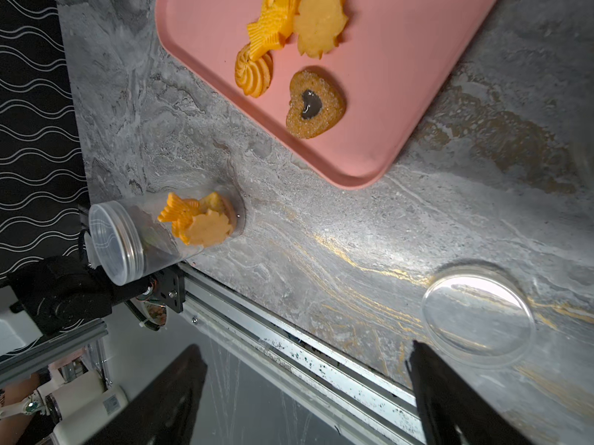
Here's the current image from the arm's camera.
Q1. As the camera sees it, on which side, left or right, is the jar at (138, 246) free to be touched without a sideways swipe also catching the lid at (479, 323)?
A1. Left

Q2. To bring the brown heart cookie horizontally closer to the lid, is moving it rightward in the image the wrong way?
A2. No

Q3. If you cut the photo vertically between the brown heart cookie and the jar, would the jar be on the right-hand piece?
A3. No

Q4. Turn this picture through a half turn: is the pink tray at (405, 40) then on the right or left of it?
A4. Left

